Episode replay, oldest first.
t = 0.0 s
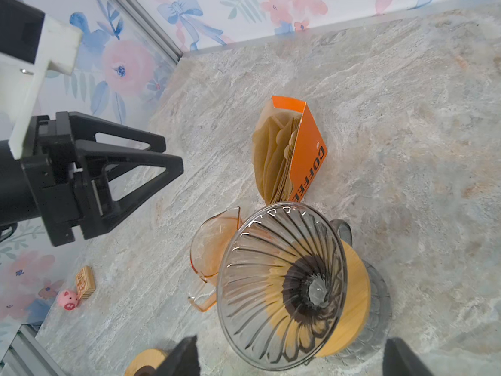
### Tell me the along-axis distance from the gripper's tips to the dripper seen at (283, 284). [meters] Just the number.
0.146

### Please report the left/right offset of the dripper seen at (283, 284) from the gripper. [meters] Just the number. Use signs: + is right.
-0.005

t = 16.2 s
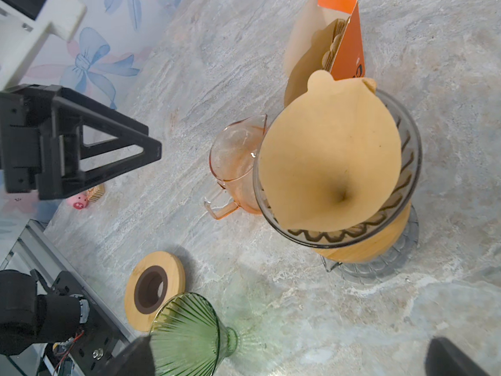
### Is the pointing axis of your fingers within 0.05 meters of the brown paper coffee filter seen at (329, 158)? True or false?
True

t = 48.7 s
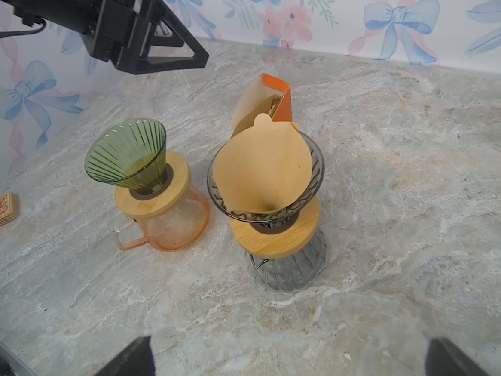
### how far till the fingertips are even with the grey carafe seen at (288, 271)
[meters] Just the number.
0.202

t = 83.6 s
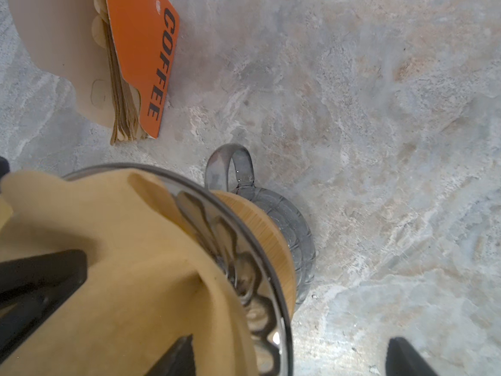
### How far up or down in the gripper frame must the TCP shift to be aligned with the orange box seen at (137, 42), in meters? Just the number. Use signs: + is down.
-0.081

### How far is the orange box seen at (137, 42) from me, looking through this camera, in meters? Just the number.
0.211

